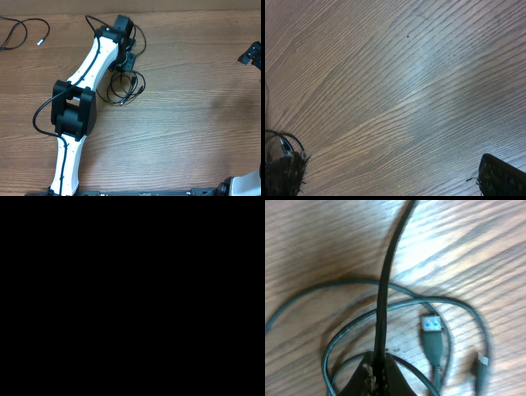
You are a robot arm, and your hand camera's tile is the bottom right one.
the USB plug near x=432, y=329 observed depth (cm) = 13.7
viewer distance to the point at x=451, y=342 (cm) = 14.9
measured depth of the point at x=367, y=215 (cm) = 11.5
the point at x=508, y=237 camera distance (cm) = 13.1
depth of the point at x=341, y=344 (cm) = 13.8
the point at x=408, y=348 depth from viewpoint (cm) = 14.6
